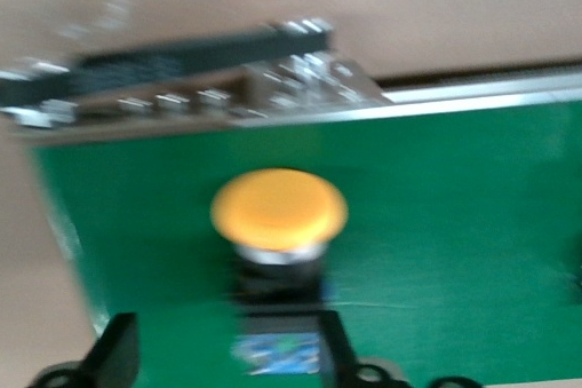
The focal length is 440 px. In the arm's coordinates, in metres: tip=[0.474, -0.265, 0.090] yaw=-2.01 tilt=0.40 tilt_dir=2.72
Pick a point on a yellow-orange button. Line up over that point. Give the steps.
Yellow-orange button: at (278, 216)
Going straight down, the gripper lands at: (230, 293)
Gap right in the picture: about 0.019 m
Gap up in the picture: about 0.040 m
Picture right, in the arm's axes = (cos(yaw), sin(yaw)) = (cos(-2.01), sin(-2.01)) = (-0.425, -0.905)
Picture up, in the arm's axes = (-sin(yaw), cos(yaw)) = (0.905, -0.425)
Move = gap right * picture right + gap up * picture up = 0.019 * (-0.425, -0.905) + 0.040 * (0.905, -0.425) = (0.028, -0.034) m
Target = tip + move = (0.474, -0.265) + (0.028, -0.034) = (0.502, -0.299) m
Length of the move = sqrt(0.028^2 + (-0.034)^2) = 0.044 m
Already lined up (within 0.02 m)? 0.044 >= 0.02, so no
